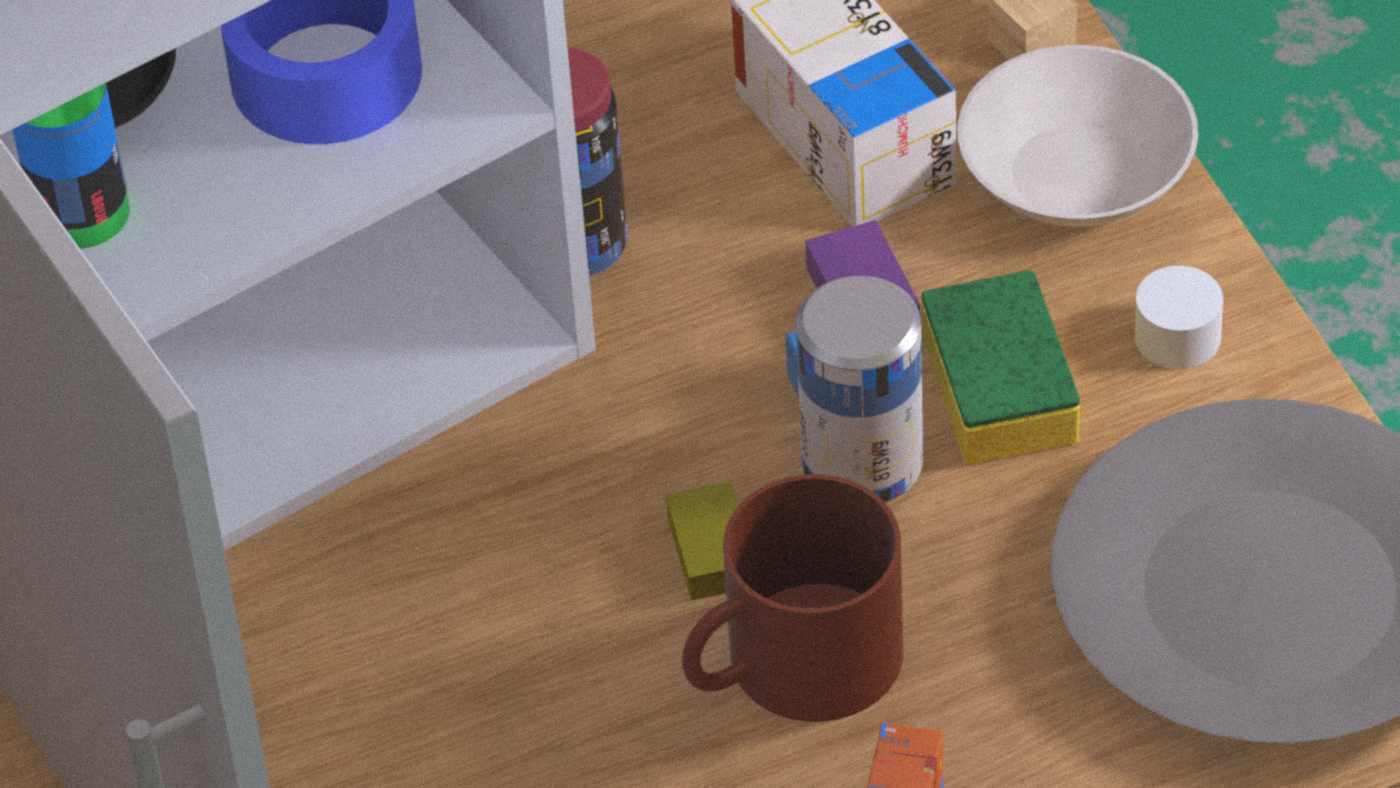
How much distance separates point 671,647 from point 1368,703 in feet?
1.207

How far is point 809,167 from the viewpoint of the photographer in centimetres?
276.4

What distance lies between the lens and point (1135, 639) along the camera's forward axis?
253.1 cm

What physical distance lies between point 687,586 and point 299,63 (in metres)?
0.349

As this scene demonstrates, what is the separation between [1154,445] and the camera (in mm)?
2603

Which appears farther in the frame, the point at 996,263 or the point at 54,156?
the point at 996,263

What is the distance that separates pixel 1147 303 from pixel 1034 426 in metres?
0.103

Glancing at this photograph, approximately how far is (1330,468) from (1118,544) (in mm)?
127

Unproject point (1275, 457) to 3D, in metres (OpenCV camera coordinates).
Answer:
(0.312, 0.034, 2.605)

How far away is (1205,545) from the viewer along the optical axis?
2.576 m

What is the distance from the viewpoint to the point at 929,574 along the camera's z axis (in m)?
2.577

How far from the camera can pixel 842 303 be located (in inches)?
100.13

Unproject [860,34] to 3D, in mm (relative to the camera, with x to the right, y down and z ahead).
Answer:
(91, -205, 2734)

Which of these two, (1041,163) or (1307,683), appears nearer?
(1307,683)

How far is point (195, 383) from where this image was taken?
2675mm

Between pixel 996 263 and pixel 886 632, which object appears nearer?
pixel 886 632

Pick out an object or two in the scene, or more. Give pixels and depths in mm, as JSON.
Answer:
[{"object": "block", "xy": [701, 535], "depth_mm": 2576}, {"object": "cylinder", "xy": [1178, 317], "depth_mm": 2645}]

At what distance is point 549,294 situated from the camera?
8.795ft
